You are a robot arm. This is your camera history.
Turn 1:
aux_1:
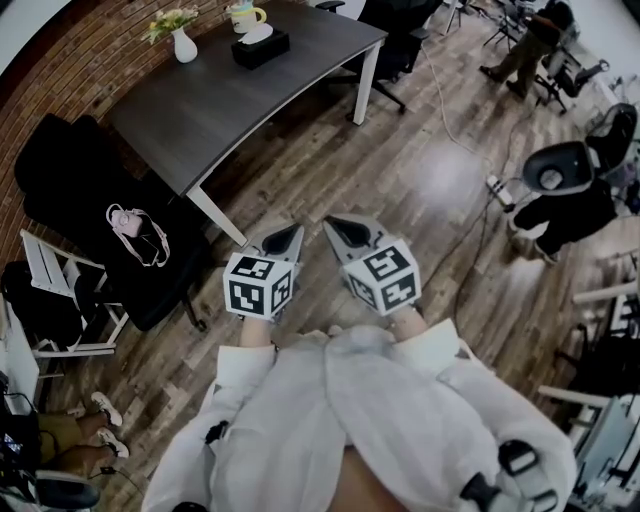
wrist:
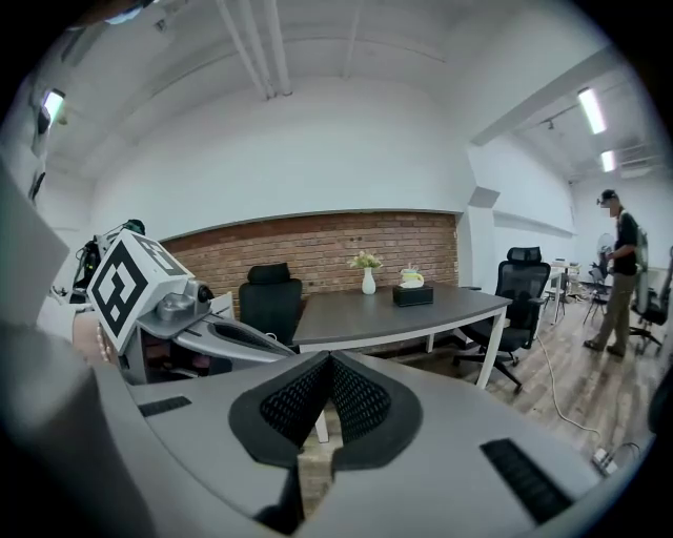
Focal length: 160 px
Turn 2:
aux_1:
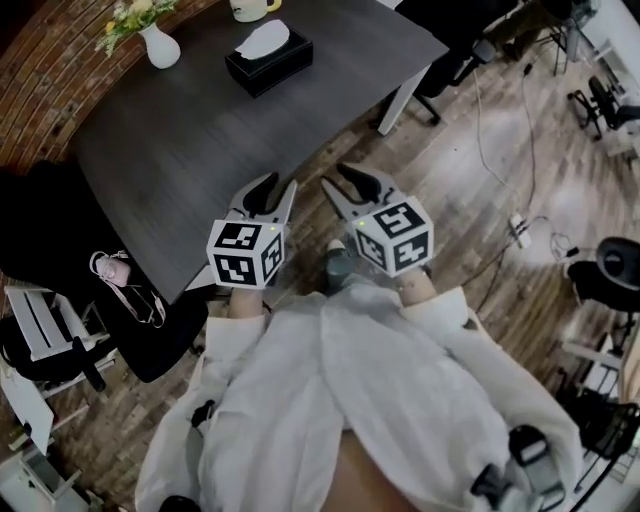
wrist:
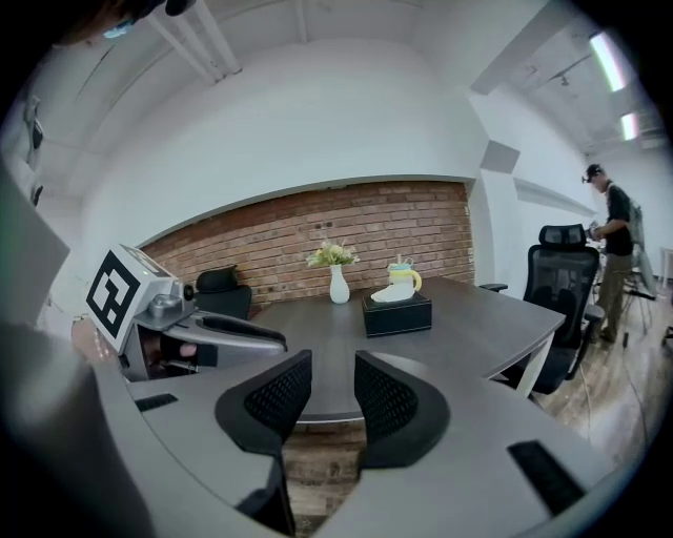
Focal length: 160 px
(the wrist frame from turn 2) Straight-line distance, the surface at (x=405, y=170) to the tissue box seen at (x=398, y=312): 85 cm.
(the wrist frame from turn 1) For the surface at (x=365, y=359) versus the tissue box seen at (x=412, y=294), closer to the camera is the surface at (x=365, y=359).
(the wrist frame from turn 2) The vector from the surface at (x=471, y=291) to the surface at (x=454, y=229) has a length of 57 cm.
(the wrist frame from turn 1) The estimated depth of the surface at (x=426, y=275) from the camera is 142 cm.
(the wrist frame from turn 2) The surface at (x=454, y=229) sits 97 cm from the camera.
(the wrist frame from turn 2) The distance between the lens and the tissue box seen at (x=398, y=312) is 44 cm.
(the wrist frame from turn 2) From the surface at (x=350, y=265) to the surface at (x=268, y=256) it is 54 cm.
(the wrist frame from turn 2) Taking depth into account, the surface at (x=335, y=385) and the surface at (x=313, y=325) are 33 cm apart.
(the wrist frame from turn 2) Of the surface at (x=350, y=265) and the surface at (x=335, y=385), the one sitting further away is the surface at (x=350, y=265).
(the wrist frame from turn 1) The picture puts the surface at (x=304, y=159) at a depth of 114 cm.
